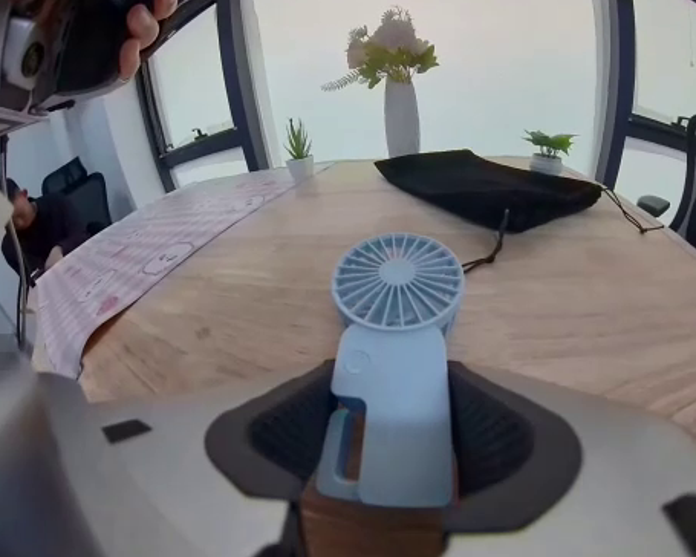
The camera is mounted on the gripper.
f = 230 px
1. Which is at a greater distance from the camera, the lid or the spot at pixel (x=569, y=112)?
not in view
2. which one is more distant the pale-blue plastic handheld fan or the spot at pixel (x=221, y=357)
spot at pixel (x=221, y=357)
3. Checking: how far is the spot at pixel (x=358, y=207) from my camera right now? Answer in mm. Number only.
318
